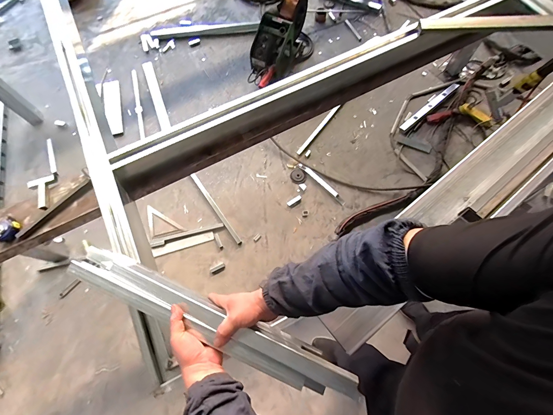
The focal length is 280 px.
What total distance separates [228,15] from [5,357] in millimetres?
2489

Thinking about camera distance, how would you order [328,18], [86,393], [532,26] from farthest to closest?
[328,18] > [86,393] > [532,26]

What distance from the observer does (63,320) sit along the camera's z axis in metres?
1.400

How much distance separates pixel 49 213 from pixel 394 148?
1645 mm

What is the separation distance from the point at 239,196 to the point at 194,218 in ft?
0.903

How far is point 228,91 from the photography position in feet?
6.065

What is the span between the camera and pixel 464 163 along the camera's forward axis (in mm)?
700

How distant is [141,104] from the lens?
183.3 cm

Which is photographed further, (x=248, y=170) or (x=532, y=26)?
(x=248, y=170)

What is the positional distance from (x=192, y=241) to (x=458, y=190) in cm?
122.9

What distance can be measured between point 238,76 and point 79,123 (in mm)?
1243

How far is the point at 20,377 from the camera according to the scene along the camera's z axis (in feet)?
4.190

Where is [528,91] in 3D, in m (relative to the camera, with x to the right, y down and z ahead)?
(0.926, -0.427, 1.032)

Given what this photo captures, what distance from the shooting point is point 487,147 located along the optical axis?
27.98 inches

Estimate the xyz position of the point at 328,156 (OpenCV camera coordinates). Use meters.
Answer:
(0.305, -0.302, 1.649)

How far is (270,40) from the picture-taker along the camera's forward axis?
1.673 metres

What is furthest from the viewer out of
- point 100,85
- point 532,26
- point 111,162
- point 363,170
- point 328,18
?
point 328,18

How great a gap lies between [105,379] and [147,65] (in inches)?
73.99

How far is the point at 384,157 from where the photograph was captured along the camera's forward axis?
163.6 centimetres

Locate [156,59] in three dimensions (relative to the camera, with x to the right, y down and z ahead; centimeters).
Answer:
(-85.0, -104.5, 198.0)

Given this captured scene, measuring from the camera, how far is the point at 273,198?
1576 millimetres

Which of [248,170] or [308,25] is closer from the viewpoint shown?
[248,170]

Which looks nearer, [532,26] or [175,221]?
[532,26]
